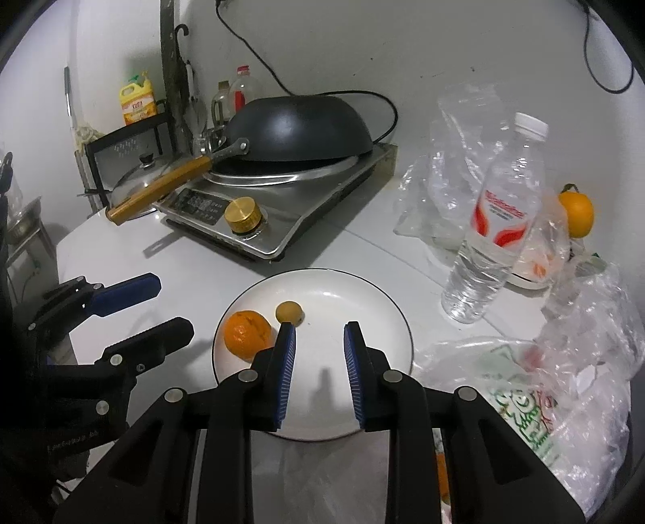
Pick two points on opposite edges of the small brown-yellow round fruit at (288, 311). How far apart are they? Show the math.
True size ≈ 2.7 cm
Endpoints: (275, 309), (303, 315)
Apparent size = sqrt((303 - 275)^2 + (315 - 309)^2) = 29 px
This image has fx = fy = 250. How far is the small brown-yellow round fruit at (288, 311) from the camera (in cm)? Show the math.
Distance from the camera = focal length * true size / apparent size = 250 * 2.7 / 29 = 23.3 cm
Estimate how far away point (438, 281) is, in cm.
29.4
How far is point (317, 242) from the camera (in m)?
0.358
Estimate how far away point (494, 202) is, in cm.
16.5
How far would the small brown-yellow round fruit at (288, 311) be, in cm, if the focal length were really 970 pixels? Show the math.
Distance from the camera = focal length * true size / apparent size = 970 * 2.7 / 29 = 90.3 cm
